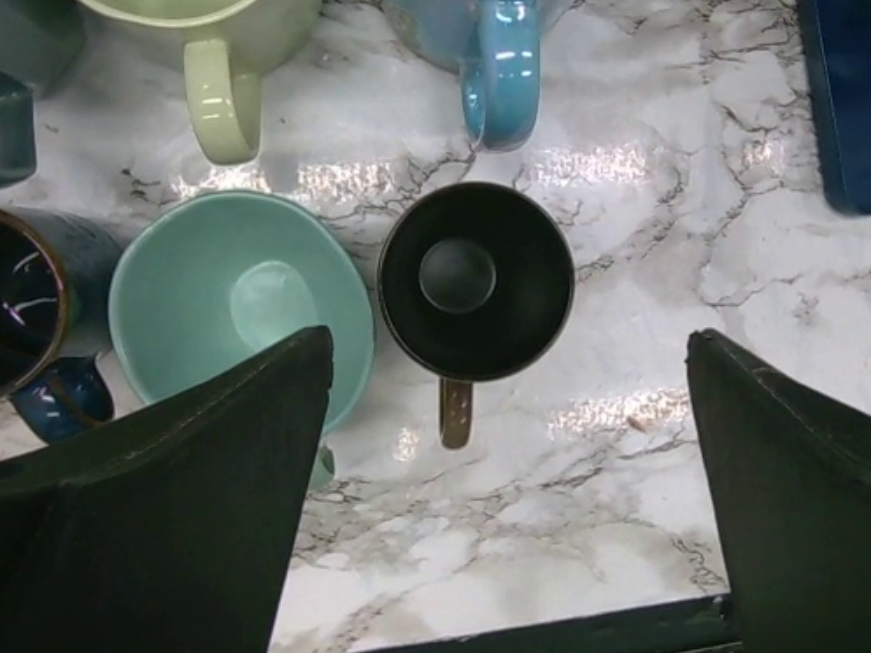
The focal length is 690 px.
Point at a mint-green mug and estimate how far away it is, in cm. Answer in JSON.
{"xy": [235, 272], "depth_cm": 28.5}
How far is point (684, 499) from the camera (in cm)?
34.0
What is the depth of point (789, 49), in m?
0.349
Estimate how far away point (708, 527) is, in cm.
34.3
